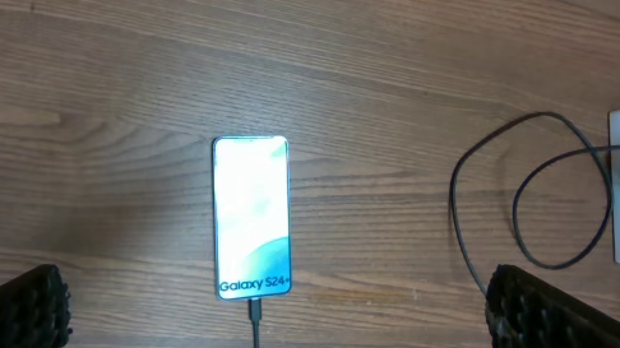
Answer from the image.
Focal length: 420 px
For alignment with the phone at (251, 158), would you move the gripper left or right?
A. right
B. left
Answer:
B.
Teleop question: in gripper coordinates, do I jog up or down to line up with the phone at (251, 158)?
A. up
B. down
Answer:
B.
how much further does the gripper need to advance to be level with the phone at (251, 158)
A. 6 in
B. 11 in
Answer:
B.
